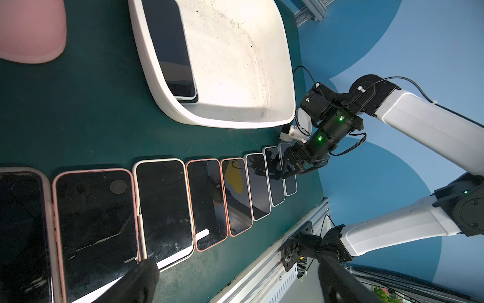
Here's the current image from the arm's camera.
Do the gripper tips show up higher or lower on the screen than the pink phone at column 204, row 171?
In the image, the gripper tips appear lower than the pink phone at column 204, row 171.
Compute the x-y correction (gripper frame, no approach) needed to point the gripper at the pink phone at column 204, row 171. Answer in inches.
Shift 2.5 in to the left and 2.6 in down.
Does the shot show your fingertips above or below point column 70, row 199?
In the shot, the fingertips are below point column 70, row 199.
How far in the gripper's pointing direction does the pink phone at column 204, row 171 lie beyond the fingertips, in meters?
Roughly 0.205 m ahead of the tips.
